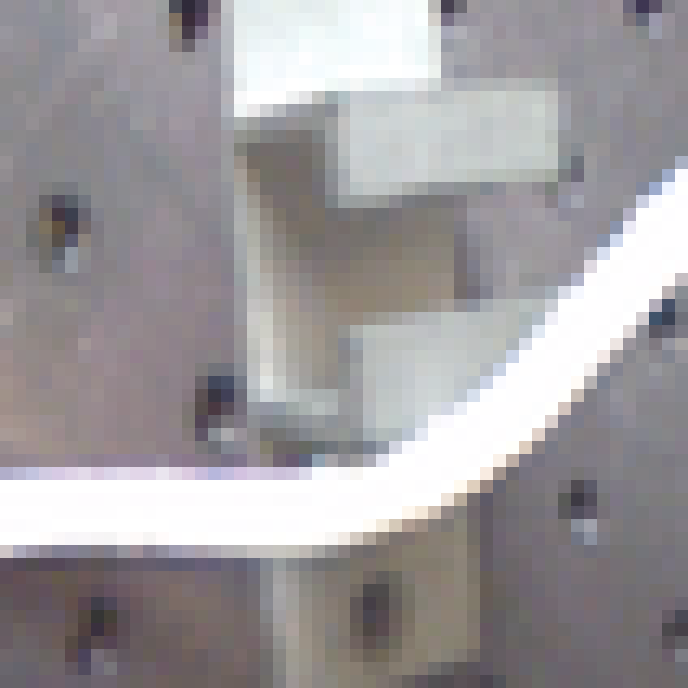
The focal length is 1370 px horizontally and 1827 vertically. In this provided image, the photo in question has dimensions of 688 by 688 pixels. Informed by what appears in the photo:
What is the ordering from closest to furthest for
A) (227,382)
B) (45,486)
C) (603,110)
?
(45,486)
(227,382)
(603,110)

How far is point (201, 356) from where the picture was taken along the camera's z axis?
15.6 centimetres

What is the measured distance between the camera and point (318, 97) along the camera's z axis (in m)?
0.14

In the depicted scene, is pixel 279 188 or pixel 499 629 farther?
pixel 499 629

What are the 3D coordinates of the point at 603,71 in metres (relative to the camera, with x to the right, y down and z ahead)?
(0.036, -0.028, 0.184)

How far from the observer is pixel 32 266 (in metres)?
0.15

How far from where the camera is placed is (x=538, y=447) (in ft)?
0.59

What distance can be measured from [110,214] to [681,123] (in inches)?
3.37

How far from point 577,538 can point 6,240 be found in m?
0.08

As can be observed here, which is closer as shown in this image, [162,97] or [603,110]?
[162,97]

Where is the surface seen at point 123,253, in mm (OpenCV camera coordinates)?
(-25, -8, 152)

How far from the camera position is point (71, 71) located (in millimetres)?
148

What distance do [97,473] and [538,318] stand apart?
0.165 feet

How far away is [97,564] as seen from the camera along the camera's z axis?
0.15 meters

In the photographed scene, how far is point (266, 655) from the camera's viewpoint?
161 mm

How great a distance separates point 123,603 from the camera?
0.499 ft

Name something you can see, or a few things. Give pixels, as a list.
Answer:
- cable [447,447]
